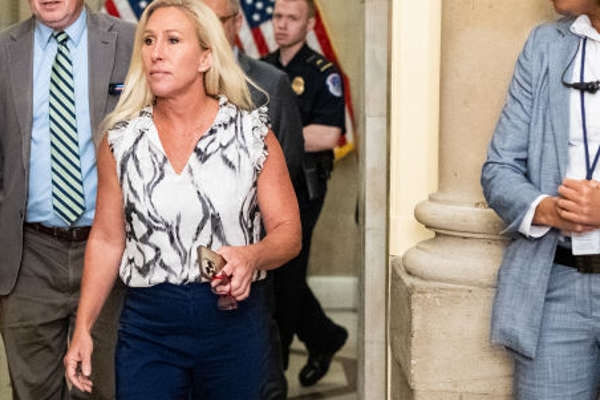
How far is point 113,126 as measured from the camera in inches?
116

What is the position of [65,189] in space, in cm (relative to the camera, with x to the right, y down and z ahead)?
(-71, -3, 358)

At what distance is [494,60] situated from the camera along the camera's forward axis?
10.6 ft

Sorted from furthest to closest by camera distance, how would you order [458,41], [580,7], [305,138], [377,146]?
[305,138]
[377,146]
[458,41]
[580,7]

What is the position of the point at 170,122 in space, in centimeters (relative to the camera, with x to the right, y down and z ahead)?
(-31, -19, 290)

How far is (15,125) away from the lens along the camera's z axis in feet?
11.8

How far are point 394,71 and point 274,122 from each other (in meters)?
1.04

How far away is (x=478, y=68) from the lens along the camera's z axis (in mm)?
3248

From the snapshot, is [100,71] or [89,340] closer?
[89,340]

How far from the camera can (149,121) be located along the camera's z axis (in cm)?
289

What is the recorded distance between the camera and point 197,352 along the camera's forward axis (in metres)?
2.82

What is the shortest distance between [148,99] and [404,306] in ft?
3.00

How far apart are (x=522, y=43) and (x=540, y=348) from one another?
870 millimetres

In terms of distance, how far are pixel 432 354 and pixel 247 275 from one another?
66 cm

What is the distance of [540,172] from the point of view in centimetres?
280

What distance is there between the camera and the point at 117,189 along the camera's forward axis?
289cm

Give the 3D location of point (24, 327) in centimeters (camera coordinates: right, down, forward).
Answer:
(-84, 39, 365)

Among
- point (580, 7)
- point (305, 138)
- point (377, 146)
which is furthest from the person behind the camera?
point (305, 138)

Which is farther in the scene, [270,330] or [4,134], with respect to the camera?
[270,330]

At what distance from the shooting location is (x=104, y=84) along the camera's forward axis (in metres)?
3.63

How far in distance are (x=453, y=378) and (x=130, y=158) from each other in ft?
3.32

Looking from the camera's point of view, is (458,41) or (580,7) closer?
(580,7)

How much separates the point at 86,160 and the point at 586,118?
154 cm
